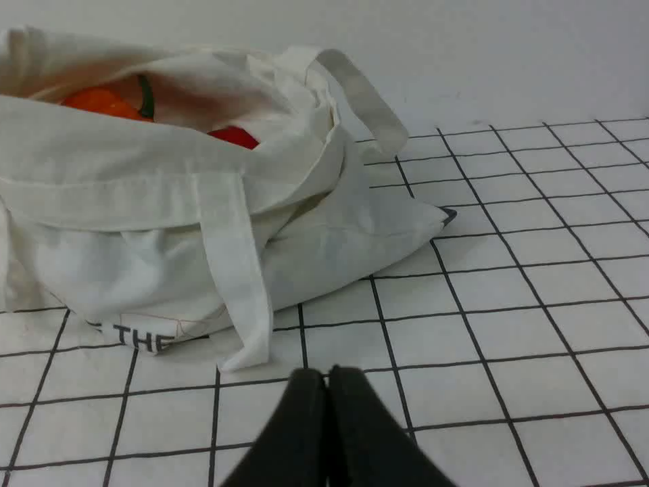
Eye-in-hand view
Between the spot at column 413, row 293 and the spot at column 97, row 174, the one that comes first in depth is the spot at column 97, row 174.
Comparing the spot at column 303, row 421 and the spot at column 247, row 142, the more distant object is the spot at column 247, row 142.
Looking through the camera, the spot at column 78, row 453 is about 11.5 inches away.
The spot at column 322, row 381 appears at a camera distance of 4.2 inches.
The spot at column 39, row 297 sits 14.4 inches from the camera.
